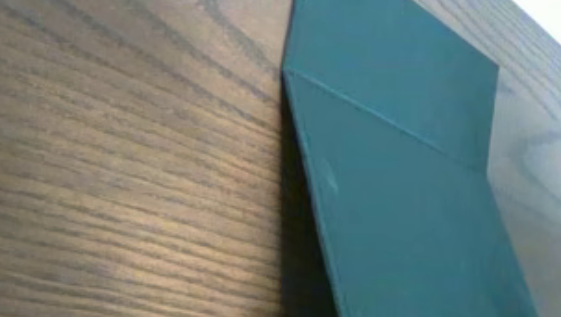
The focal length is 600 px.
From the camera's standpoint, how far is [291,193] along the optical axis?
29.7 centimetres

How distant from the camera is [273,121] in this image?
29.0 cm

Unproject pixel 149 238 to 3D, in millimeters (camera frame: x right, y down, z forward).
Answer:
(-53, 32, 237)

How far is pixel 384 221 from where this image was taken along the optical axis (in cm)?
29.3

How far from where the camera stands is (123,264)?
0.227 meters

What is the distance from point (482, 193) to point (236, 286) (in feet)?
0.680

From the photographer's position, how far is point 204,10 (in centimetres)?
26.5

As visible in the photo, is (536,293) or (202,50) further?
(536,293)

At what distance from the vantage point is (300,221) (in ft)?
0.986

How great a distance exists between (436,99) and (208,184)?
0.617ft

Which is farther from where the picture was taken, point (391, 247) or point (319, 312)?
point (319, 312)

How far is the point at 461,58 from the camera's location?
0.416 m

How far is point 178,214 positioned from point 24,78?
0.269ft

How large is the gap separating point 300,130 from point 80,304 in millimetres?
124

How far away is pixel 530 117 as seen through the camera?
1.593 feet

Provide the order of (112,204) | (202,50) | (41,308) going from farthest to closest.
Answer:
(202,50), (112,204), (41,308)

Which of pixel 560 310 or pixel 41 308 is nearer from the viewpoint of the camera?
pixel 41 308

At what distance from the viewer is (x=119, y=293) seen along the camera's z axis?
0.225m

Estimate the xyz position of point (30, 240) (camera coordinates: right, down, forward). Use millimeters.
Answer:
(-88, 28, 201)

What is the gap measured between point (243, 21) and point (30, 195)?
128 mm

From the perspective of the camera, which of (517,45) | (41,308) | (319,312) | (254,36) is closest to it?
(41,308)

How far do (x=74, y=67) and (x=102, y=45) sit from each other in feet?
0.050

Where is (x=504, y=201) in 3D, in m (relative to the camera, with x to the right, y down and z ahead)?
(0.158, 0.032, 0.454)
